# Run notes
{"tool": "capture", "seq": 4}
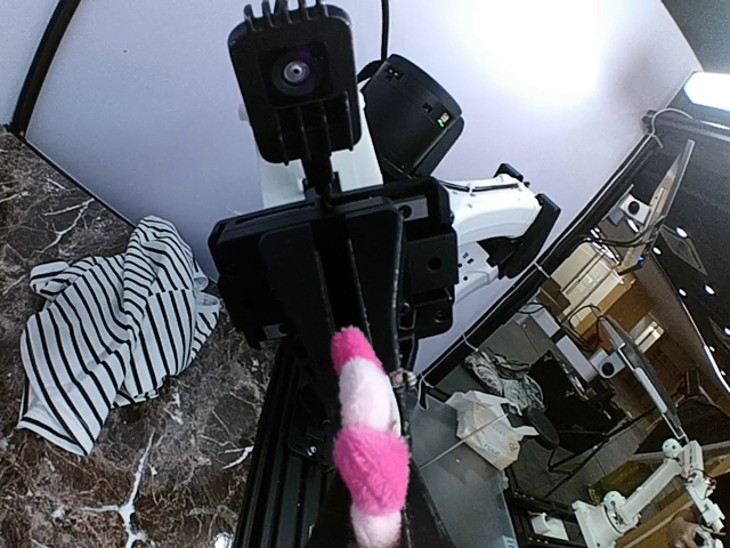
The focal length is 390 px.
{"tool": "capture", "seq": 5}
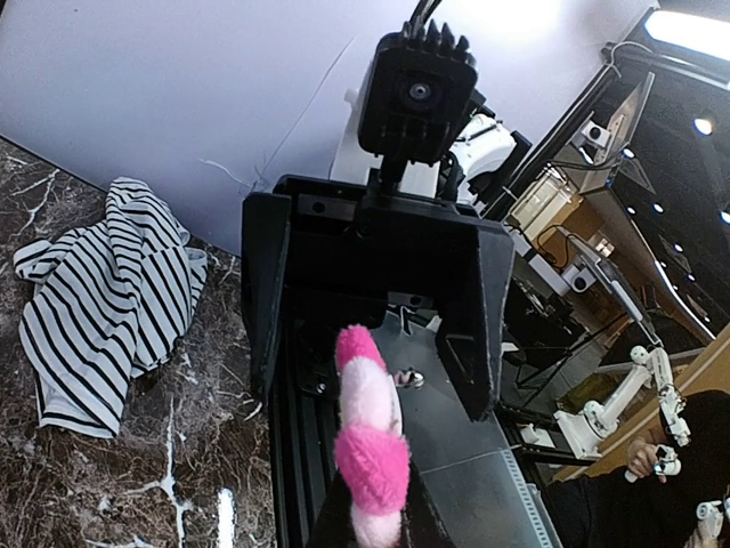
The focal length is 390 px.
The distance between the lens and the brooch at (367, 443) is 6.4 cm.
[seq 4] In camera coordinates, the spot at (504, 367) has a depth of 359.5 cm.
